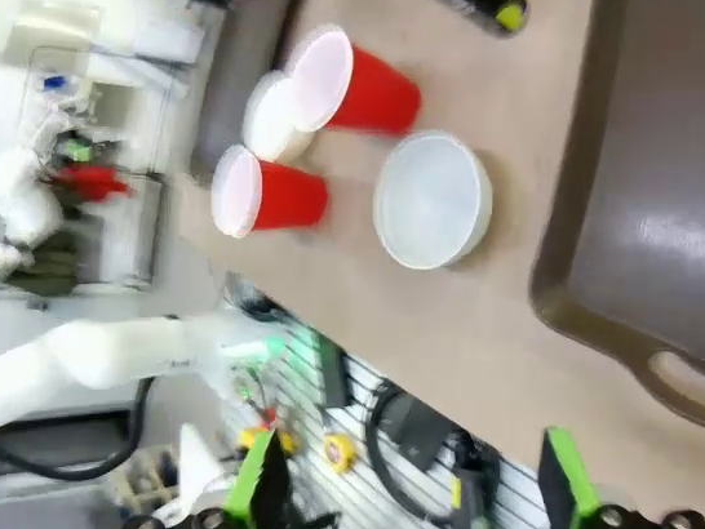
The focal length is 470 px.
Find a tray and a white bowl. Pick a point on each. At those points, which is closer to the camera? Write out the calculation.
Tray: at (673, 265), depth ≈ 28.1 cm
White bowl: at (434, 194), depth ≈ 42.3 cm
Comparison: 28.1 < 42.3
Closer to the camera: tray
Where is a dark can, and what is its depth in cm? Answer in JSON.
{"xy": [497, 9], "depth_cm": 32.4}
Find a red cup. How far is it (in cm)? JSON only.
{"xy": [260, 194], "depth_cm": 45.4}
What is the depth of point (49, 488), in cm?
301.7
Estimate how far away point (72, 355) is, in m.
0.64
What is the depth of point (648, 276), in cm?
29.4
